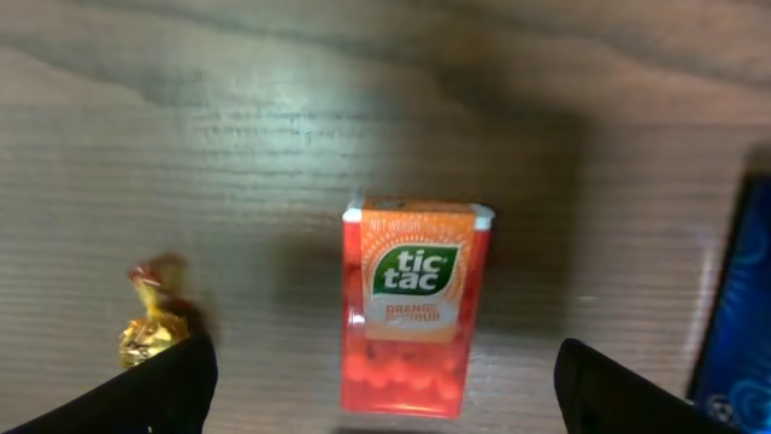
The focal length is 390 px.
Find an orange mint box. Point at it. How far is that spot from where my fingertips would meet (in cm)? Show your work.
Where the fingertips would meet: pixel (378, 362), depth ≈ 9.6 cm
Orange mint box: pixel (416, 241), depth ≈ 10.4 cm
Forward = object depth − fingertip depth = 10.4 − 9.6 = 0.8 cm
Right of the fingertips ≈ 1.0 cm
Down from the fingertips ≈ -2.9 cm
Distance = √(forward² + right² + down²) = √(0.8² + 1.0² + (-2.9)²) = 3.2 cm
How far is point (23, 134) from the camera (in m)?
0.108
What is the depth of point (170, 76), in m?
0.103
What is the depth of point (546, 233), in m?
0.113
